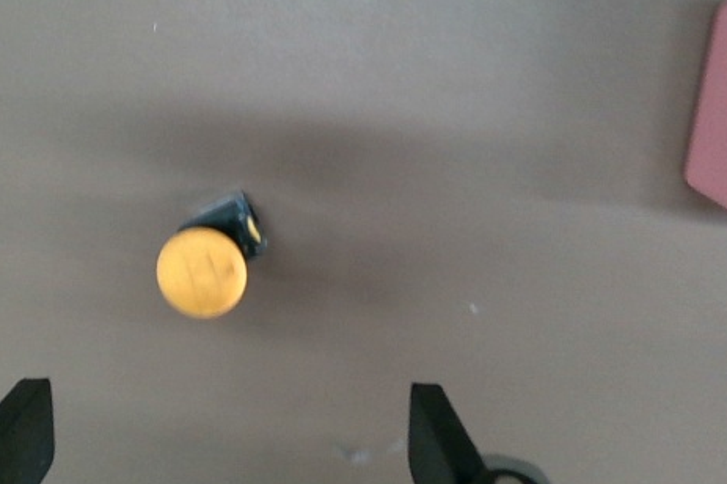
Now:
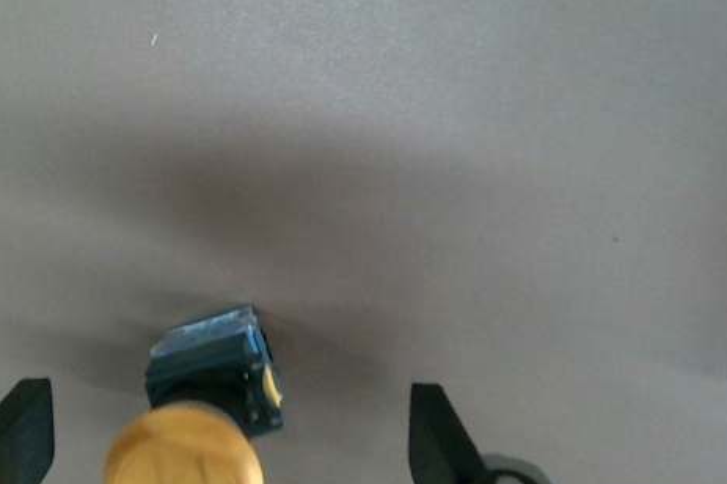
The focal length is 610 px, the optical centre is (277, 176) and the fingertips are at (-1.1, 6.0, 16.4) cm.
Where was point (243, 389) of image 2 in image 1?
[235, 230]
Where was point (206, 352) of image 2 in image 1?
[211, 214]
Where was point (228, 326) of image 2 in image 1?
[225, 201]
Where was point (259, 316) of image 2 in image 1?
[246, 194]
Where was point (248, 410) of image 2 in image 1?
[241, 243]
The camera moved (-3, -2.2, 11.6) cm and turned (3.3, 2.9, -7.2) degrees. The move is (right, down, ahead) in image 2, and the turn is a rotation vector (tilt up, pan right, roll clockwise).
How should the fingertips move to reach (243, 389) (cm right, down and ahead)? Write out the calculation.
Same point in image 1: (235, 230)
Lens distortion: small
Without the rotation = (235, 230) rotated by (-3.3, -2.9, 7.2) degrees = (195, 258)
Disparity in y = 258 - 389 = -131 px
Pixels from centre = 258 - 176 = 82 px
Depth = (focal length × move down - pixels from centre × move ahead) / disparity = (610 × (-2.2) - 82 × 11.6) / (-131) = (-1342 - 951.2) / (-131) = -2293.2 / (-131) = 17.5 cm
Right of the camera = (x - centre x) × depth / focal length = (243 - 277) × 17.5 / 610 = -1.0 cm
Down from the camera = (y - centre y) × depth / focal length = (389 - 176) × 17.5 / 610 = 6.1 cm
Offset = (right, down, depth) - fingertips = (-1.0, 6.1, 17.5) - (-1.1, 6.0, 16.4) = (0.1, 0.1, 1.1) cm
Between the fingers? maybe
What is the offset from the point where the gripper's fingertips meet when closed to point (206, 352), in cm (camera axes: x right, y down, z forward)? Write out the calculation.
Same point in image 1: (211, 214)
Lens distortion: small
Without the rotation = (211, 214) rotated by (-3.3, -2.9, 7.2) degrees = (173, 239)
Disparity in y = 239 - 352 = -113 px
Pixels from centre = 239 - 176 = 63 px
Depth = (focal length × move down - pixels from centre × move ahead) / disparity = (610 × (-2.2) - 63 × 11.6) / (-113) = (-1342 - 730.8) / (-113) = -2072.8 / (-113) = 18.3 cm
Right of the camera = (x - centre x) × depth / focal length = (206 - 277) × 18.3 / 610 = -2.1 cm
Down from the camera = (y - centre y) × depth / focal length = (352 - 176) × 18.3 / 610 = 5.3 cm
Offset = (right, down, depth) - fingertips = (-2.1, 5.3, 18.3) - (-1.1, 6.0, 16.4) = (-1.0, -0.7, 1.9) cm
Between the fingers? no
